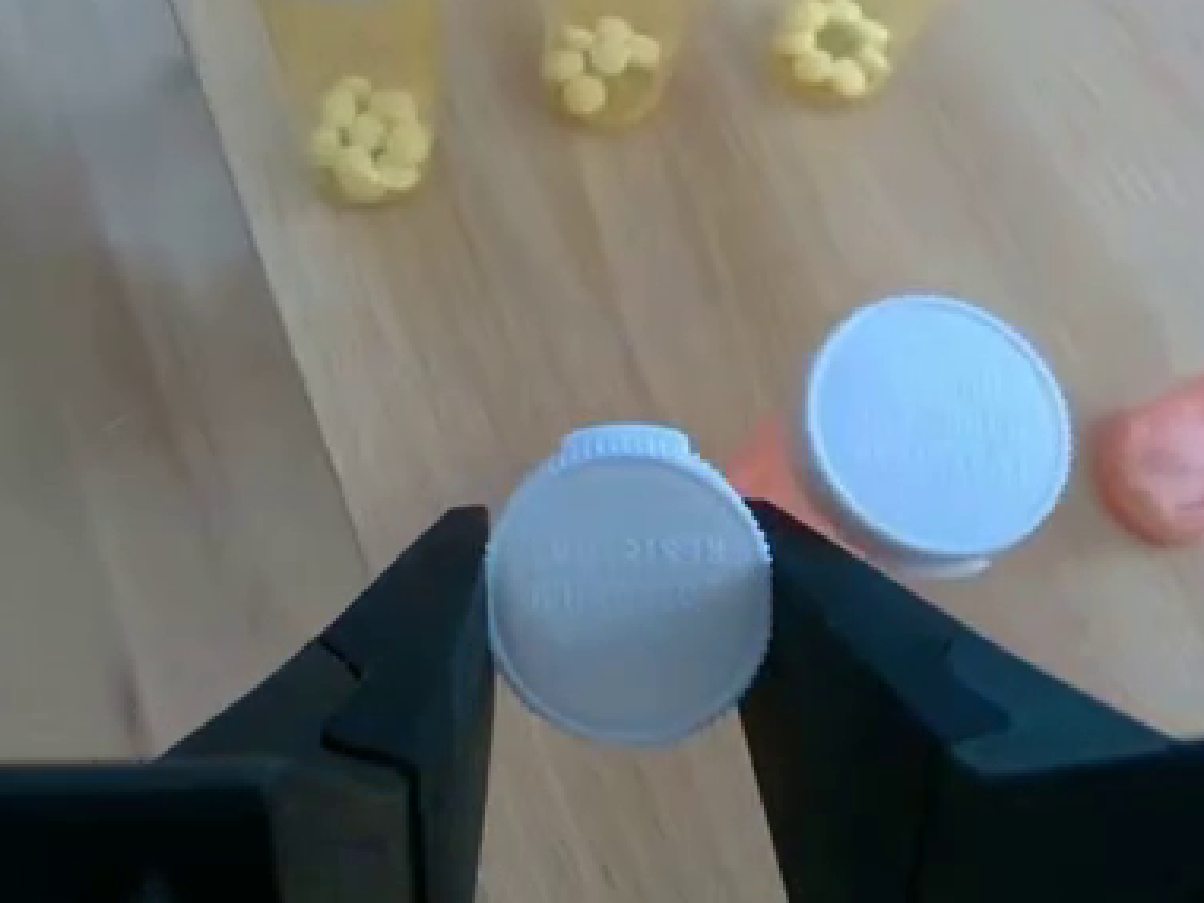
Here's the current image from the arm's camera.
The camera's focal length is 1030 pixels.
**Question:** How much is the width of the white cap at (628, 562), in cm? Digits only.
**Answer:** 2.4

